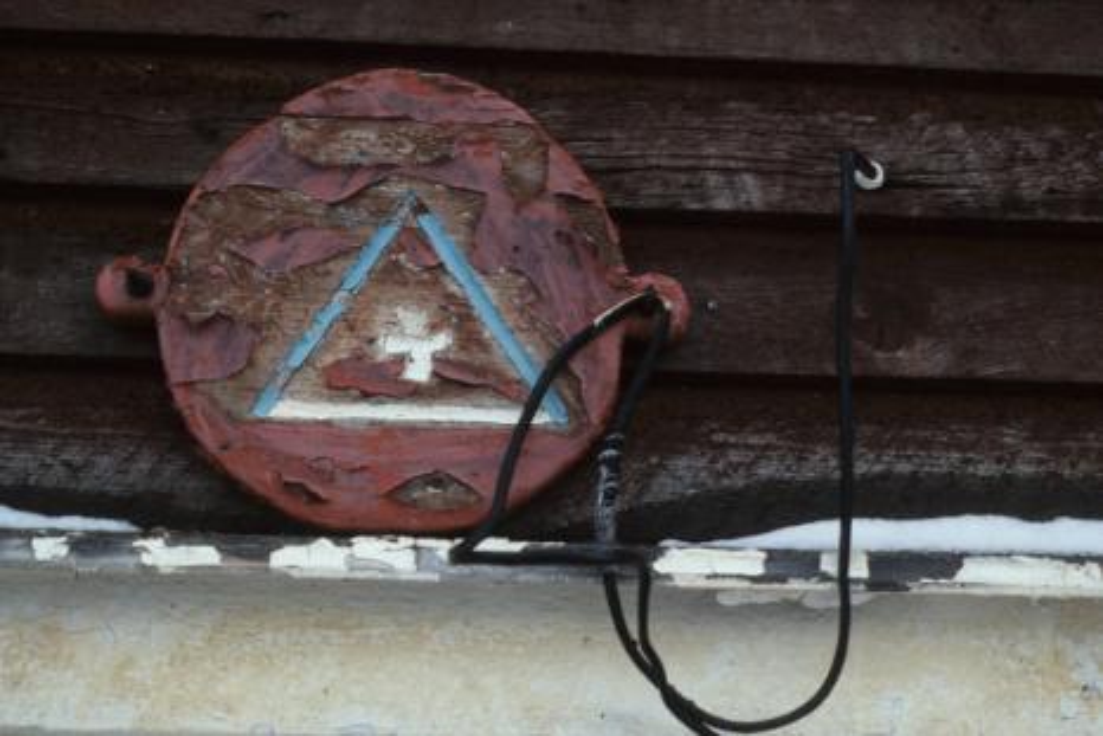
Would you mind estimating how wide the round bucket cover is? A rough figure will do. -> Best guess: 0.3 meters.
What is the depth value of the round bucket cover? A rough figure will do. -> It's about 1.6 meters away.
